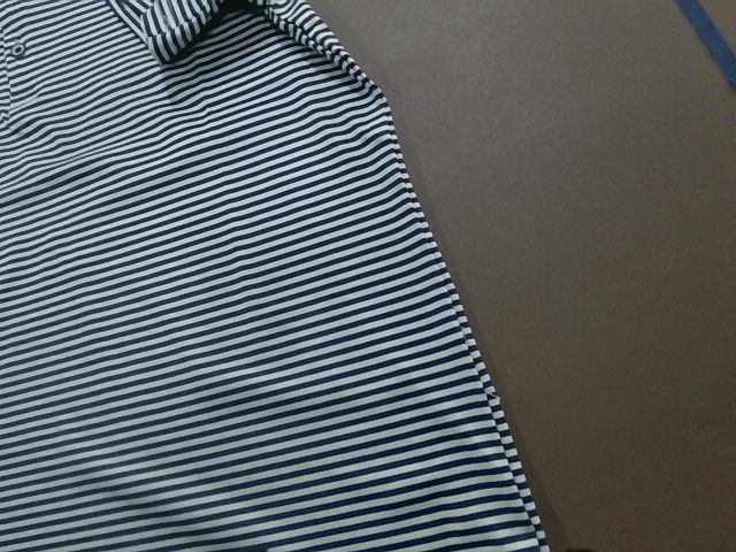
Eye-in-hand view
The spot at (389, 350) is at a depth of 28.7 centimetres.
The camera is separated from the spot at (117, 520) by 30.0 centimetres.
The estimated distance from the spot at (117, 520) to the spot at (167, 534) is 3.2 centimetres.
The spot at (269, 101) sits 33.6 centimetres from the camera.
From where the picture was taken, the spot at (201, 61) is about 35.3 centimetres away.
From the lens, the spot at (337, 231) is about 30.9 centimetres away.
